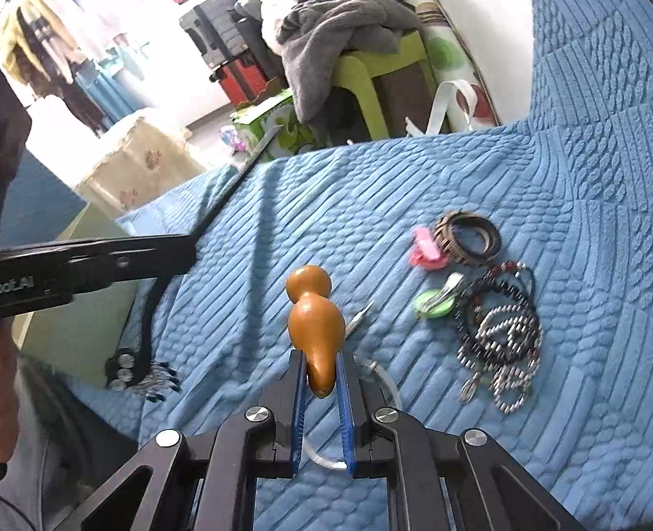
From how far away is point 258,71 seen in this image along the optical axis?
1222mm

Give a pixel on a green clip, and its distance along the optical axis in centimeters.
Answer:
(435,301), 16.0 centimeters

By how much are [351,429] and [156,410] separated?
0.198 metres

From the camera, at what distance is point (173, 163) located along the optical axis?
72.6cm

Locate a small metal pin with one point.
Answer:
(355, 322)

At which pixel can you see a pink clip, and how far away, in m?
(426,249), 0.177 m

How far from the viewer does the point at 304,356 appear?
0.119 m

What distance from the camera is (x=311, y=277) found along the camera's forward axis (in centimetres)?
16.4

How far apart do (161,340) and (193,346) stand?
1.70 inches

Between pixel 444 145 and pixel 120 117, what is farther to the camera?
pixel 120 117

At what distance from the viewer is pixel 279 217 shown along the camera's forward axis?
262 millimetres

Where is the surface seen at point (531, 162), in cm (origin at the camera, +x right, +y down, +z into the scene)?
(19.0, -9.8, 20.8)

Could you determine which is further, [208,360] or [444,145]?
[444,145]

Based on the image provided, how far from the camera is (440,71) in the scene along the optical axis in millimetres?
495

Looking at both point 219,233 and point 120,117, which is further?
point 120,117

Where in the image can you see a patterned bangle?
(468,238)

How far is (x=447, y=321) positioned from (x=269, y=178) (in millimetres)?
233

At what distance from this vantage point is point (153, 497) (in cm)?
3.9

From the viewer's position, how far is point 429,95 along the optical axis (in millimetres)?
570

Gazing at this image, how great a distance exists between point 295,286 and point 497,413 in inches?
5.28

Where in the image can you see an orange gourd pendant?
[315, 318]

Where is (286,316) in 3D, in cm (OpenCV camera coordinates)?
(-2.8, 3.5, 19.9)

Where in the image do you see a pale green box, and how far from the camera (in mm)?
(79, 318), 208 mm
